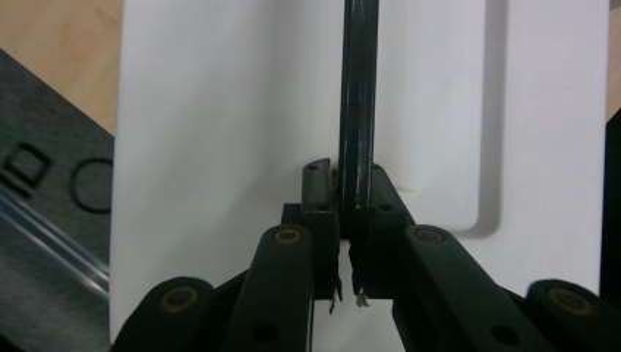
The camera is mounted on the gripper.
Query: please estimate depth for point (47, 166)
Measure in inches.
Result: around 37.7 in
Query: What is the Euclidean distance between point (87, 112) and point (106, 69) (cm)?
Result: around 4.2 cm
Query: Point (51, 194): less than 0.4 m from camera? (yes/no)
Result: no
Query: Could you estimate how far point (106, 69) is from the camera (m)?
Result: around 0.281 m
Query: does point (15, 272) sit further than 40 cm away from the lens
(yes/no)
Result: yes
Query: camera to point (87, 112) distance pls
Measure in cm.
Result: around 28.5 cm
